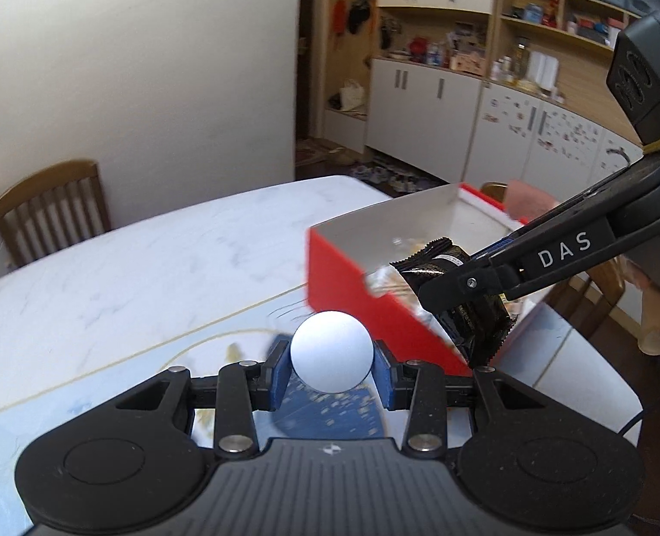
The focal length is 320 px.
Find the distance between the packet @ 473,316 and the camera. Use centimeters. Approximately 16.2 cm.
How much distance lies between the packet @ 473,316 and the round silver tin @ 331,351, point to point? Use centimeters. Just about 8.2 cm.
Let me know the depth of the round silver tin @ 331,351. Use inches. Around 5.4 in.
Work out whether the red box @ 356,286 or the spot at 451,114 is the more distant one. The spot at 451,114 is farther.
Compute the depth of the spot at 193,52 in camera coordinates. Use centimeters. Depth: 89.7 cm.
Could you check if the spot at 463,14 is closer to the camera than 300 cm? Yes
